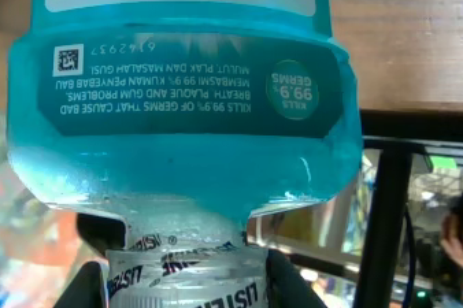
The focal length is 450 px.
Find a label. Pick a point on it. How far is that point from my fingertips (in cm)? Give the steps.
Where the fingertips would meet: at (170, 291), depth ≈ 9.5 cm
Label: at (162, 82), depth ≈ 7.2 cm
Ahead = object depth − fingertip depth = 7.2 − 9.5 = -2.3 cm
Right of the fingertips ≈ -0.1 cm
Down from the fingertips ≈ -4.2 cm
Straight-line distance = √(ahead² + right² + down²) = √((-2.3)² + (-0.1)² + (-4.2)²) = 4.8 cm
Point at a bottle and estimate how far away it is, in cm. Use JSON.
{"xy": [185, 125], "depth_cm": 7.1}
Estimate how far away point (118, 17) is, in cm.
7.6
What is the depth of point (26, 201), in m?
1.00
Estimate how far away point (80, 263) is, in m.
1.16
